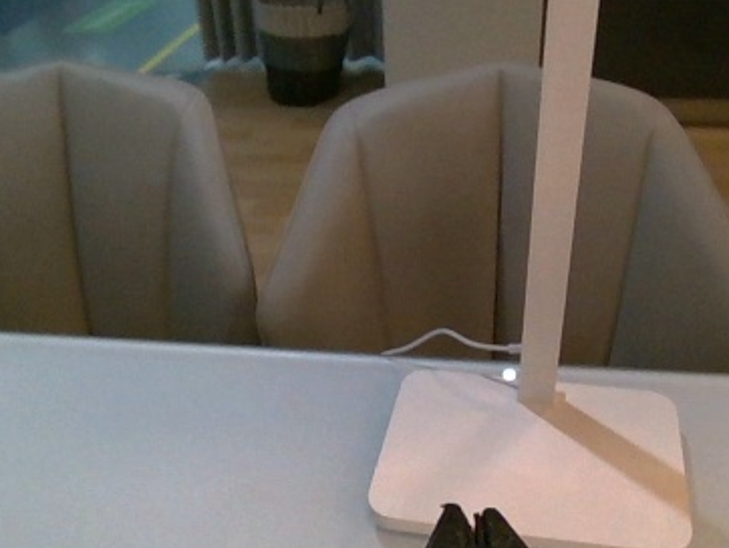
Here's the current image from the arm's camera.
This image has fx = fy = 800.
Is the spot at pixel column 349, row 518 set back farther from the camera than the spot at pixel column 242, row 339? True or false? false
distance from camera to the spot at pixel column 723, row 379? Looks like 66.2 cm.
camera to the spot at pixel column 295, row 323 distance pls About 78.7 cm.
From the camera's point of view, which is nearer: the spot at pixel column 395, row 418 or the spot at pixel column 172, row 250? Closer: the spot at pixel column 395, row 418
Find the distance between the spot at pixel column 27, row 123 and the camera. That's 93.3 cm.
